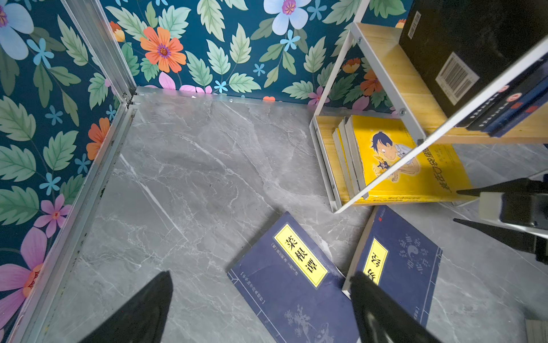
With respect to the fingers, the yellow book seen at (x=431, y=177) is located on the right.
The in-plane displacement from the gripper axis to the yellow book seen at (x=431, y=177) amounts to 29.8 cm to the right and 6.8 cm down.
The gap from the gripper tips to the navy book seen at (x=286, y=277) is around 21.5 cm.
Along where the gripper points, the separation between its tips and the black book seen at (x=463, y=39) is 14.2 cm.
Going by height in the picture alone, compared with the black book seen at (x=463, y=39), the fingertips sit lower.
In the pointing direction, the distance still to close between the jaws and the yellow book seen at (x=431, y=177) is 23.0 cm.
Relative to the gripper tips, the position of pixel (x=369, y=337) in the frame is lower.
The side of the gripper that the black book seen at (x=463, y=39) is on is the right.
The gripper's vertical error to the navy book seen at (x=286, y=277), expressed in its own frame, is 16.9 cm down.
